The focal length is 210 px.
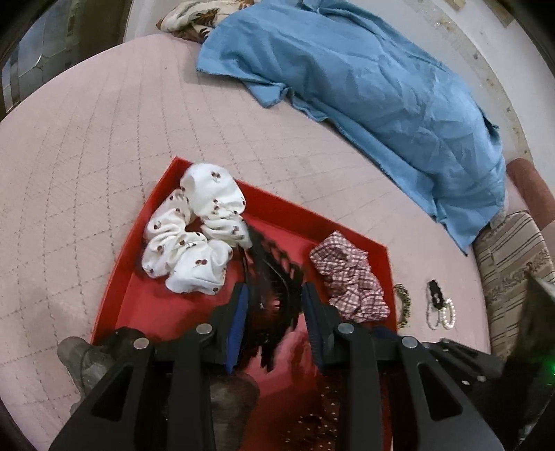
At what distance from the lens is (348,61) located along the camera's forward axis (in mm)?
322

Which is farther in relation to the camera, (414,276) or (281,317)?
(414,276)

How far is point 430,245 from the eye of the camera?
0.375 metres

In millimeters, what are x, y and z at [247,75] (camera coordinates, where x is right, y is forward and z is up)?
(-55, 322, 298)

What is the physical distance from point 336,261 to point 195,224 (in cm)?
12.2

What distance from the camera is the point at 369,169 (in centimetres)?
38.8

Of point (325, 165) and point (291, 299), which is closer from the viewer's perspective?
point (291, 299)

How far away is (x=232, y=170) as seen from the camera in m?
0.220

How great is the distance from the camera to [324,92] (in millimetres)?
364

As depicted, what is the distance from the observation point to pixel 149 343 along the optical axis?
0.207 feet

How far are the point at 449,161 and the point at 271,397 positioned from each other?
60.4 centimetres

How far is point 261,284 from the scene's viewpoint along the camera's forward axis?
121 millimetres

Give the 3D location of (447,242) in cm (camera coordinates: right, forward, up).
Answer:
(47.6, 44.9, -2.6)

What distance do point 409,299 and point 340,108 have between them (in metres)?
0.390

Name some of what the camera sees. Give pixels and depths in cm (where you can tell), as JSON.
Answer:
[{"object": "black hair clip", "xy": [274, 284], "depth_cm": 12.4}, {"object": "red tray", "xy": [139, 278], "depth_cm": 12.5}, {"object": "white cherry-print scrunchie", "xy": [194, 229]}, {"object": "striped cushion", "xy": [510, 264]}, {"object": "small black tie", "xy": [435, 291]}, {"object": "blue cloth", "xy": [364, 87], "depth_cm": 33.6}]

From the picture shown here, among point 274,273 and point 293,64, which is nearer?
point 274,273

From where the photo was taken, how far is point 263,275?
0.122m

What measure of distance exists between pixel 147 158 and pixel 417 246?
1.447 ft
